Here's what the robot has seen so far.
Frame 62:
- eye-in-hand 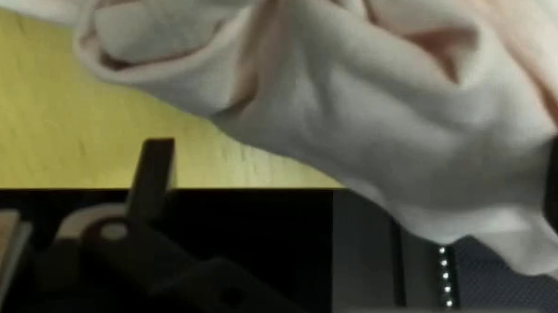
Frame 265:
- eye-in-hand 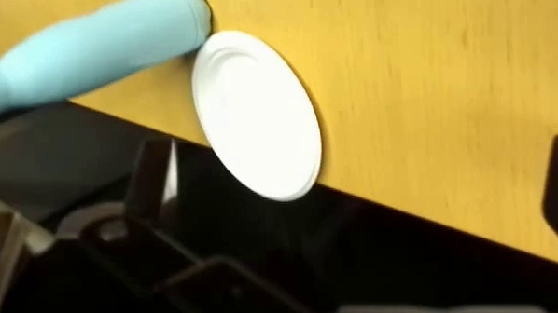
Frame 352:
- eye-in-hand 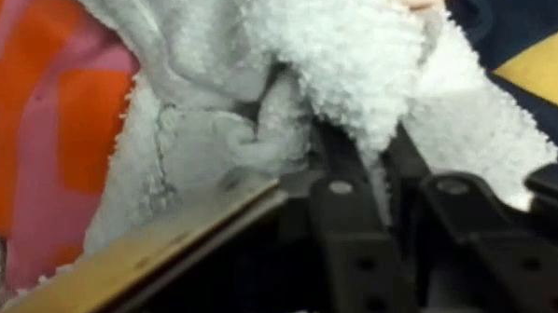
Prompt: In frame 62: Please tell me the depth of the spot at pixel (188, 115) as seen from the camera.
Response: Maybe 28.0 centimeters.

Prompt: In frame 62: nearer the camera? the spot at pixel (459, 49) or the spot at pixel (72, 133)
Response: The spot at pixel (459, 49) is in front.

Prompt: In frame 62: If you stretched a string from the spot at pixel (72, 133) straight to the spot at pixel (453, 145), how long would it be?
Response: That's roughly 18.8 centimeters.

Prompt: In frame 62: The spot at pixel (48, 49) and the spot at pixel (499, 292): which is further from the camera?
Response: The spot at pixel (499, 292) is further away.

